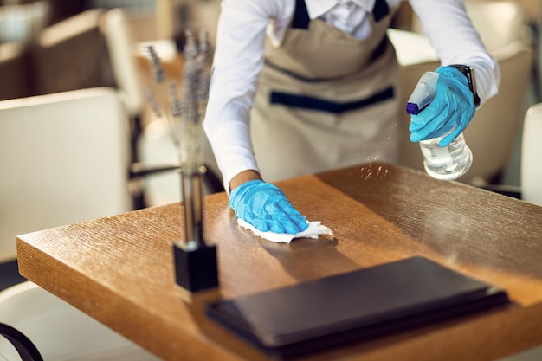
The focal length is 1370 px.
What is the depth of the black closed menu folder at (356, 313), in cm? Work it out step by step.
Endpoints: (206, 311), (507, 298)
Actual size ≈ 38.2 cm
Apparent size = √((507 − 206)² + (311 − 298)²) = 301 px
Distance from the camera = focal length × actual size ÷ apparent size = 1370 × 38.2 ÷ 301 = 173.9 cm
